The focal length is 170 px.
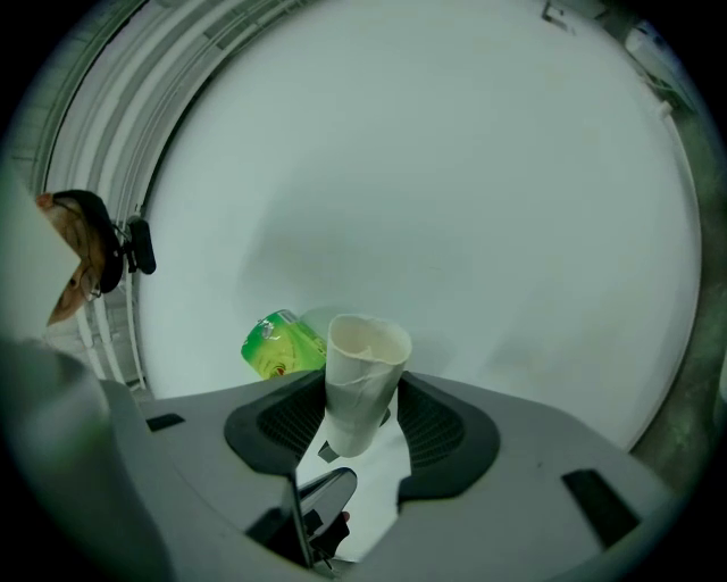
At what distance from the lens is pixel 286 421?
66 millimetres

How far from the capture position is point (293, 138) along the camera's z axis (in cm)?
24.3

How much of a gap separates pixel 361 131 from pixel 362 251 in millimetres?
196

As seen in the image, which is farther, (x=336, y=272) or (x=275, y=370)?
(x=336, y=272)

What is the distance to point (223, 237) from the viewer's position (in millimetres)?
304

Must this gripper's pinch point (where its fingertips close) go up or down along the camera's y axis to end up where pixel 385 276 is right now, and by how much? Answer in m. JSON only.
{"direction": "up", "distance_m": 0.064}

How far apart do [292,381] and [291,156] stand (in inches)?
13.19

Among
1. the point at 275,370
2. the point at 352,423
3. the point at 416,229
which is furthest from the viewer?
the point at 416,229

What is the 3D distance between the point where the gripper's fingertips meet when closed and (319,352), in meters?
0.095

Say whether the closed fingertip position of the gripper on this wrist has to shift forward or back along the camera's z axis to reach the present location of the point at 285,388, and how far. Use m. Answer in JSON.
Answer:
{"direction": "back", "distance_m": 0.031}

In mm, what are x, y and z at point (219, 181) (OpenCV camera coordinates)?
(-340, -251, 304)

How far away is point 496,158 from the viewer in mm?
169

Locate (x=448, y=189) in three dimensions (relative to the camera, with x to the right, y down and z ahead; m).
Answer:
(0.116, -0.126, 0.193)

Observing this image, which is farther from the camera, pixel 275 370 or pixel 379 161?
pixel 379 161

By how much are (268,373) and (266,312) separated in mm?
129

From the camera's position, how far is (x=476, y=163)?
0.179 metres

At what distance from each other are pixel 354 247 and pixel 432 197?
0.406 ft

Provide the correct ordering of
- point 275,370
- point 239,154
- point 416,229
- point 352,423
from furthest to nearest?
point 239,154 > point 416,229 > point 275,370 > point 352,423

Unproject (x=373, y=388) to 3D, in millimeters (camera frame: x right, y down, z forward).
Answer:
(7, 59, 88)

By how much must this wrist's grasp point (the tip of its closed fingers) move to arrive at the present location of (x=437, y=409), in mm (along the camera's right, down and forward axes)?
(43, 4, -43)

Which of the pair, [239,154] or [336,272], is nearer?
[336,272]

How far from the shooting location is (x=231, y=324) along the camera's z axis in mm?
313

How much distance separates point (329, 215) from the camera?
0.776 ft

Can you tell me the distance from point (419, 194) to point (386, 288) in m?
0.132

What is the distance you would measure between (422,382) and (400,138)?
0.965 feet

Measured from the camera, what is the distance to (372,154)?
213 millimetres

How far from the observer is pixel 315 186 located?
23.9 cm
